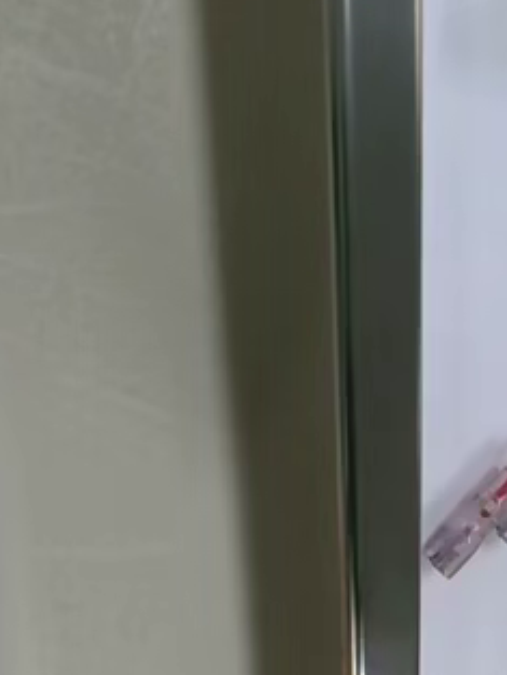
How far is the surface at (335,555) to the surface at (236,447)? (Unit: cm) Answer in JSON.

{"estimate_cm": 2.9}

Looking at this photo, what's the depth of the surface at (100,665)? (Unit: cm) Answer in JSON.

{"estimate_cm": 13.9}

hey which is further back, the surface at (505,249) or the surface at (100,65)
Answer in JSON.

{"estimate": "surface at (505,249)"}

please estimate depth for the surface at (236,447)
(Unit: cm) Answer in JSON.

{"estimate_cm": 14.0}

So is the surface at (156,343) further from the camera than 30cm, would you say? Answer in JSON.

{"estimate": false}

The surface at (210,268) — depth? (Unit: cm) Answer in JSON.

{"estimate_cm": 13.2}

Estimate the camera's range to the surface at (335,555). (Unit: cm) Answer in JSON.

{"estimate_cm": 15.0}

